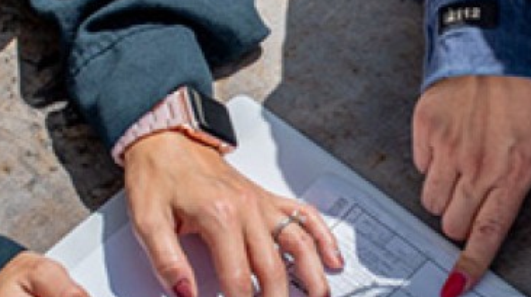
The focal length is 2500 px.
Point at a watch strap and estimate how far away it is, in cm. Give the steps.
Location: (170, 120)
Endpoints: (115, 142), (215, 102)
Span in the image = √((215 − 115)² + (142 − 102)²) = 108 px
Actual span ≈ 6.6 cm
Distance = focal length × actual span / span in the image = 2500 × 6.6 / 108 = 152.8 cm
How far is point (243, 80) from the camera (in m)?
1.602
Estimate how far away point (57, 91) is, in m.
1.590
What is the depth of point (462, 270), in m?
1.484
